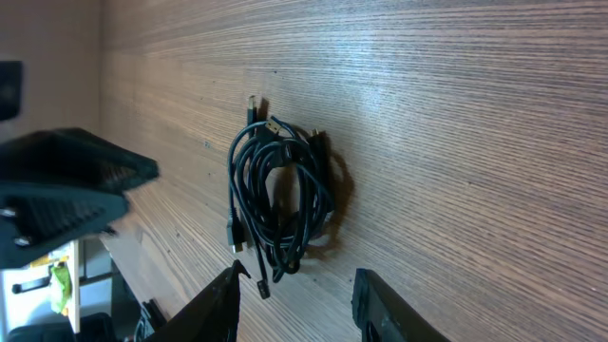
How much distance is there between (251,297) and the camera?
1.180 feet

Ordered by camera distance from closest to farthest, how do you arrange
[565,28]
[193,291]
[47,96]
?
1. [565,28]
2. [193,291]
3. [47,96]

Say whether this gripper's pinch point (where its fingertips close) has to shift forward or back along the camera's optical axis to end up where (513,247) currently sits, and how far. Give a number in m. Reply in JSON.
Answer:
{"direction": "forward", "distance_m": 0.079}

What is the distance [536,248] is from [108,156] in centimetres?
29.0

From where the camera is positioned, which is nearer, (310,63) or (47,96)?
(310,63)

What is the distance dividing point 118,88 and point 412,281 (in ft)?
2.306

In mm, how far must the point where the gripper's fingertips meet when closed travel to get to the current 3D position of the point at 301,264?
208

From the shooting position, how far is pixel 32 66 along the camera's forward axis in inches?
26.50

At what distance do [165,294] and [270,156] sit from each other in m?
0.416

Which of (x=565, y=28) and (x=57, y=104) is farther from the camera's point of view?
(x=57, y=104)

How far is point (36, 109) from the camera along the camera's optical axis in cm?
69.9

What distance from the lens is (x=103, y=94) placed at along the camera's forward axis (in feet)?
2.470

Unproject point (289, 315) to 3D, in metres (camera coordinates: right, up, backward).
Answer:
(-0.012, -0.149, -0.313)

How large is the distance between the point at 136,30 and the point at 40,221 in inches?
19.54

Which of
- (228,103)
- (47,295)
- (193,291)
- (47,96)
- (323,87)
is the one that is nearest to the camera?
(323,87)

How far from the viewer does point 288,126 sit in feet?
0.948

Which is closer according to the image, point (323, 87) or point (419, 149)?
point (419, 149)

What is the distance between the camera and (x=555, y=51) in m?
0.155

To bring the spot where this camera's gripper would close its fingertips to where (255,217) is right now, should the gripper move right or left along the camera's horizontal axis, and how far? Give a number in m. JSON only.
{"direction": "left", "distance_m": 0.044}

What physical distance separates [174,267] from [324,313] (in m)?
0.332

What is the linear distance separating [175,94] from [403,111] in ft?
1.217

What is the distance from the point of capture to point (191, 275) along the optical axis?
0.468 metres

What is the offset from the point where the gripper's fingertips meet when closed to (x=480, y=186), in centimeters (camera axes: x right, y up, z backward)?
(10.8, 2.5, -8.9)

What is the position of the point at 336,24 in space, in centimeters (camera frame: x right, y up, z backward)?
(2.9, 11.9, -24.9)

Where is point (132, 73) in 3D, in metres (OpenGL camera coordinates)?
(-0.326, 0.187, -0.592)

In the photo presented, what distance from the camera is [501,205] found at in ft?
0.579

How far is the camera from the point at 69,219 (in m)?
0.195
